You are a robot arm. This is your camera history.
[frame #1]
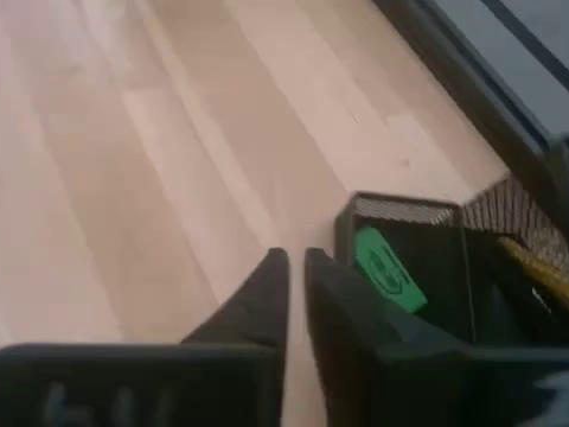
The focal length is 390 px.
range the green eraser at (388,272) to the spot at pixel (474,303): 40 millimetres.
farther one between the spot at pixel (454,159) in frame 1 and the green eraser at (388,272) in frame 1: The spot at pixel (454,159) in frame 1.
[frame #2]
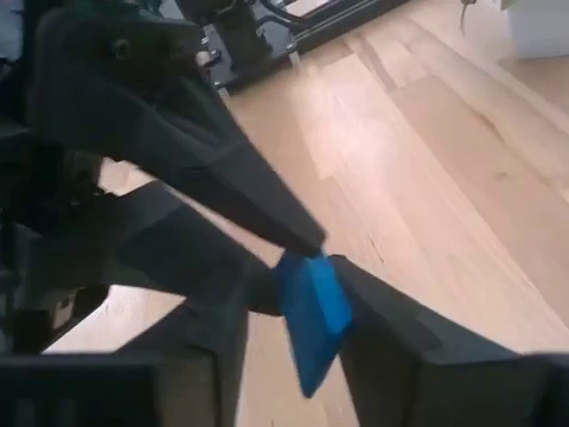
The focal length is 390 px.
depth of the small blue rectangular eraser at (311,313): 92 millimetres.
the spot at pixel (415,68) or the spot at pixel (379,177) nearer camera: The spot at pixel (379,177).
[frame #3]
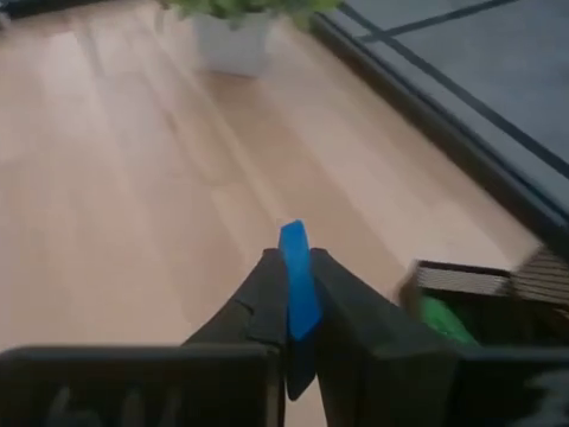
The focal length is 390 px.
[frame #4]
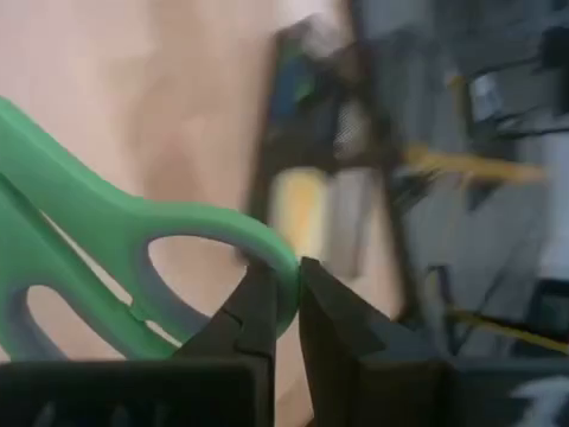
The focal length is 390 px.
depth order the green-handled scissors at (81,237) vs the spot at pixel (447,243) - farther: The spot at pixel (447,243).
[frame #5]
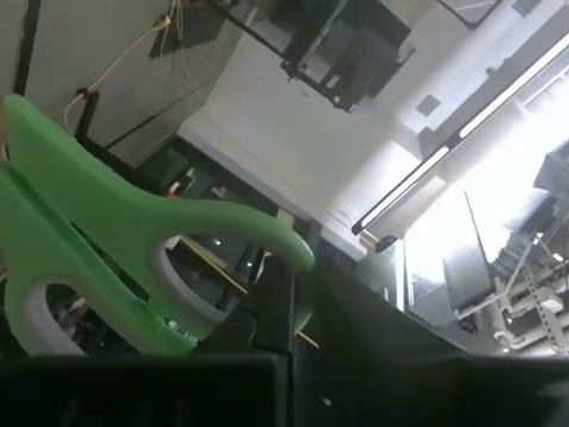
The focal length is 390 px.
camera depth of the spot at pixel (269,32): 3381 millimetres.
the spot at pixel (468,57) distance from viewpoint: 3406 millimetres.
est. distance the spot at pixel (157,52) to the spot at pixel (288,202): 2427 millimetres.
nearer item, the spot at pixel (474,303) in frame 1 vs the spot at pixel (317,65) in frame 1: The spot at pixel (474,303) in frame 1.
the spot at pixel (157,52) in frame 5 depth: 2802 millimetres.
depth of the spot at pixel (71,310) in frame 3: 226 millimetres.
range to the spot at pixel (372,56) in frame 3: 385 millimetres.
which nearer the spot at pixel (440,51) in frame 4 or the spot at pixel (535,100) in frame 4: The spot at pixel (440,51) in frame 4.
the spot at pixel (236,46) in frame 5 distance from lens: 4190 millimetres.
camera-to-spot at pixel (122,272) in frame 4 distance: 95 millimetres.
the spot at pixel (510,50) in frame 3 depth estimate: 2088 millimetres.
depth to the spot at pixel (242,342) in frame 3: 60 millimetres.
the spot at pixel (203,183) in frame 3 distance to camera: 294 millimetres.
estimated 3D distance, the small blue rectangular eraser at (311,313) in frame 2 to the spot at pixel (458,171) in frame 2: 258 millimetres.
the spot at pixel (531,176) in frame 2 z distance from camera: 282 millimetres.
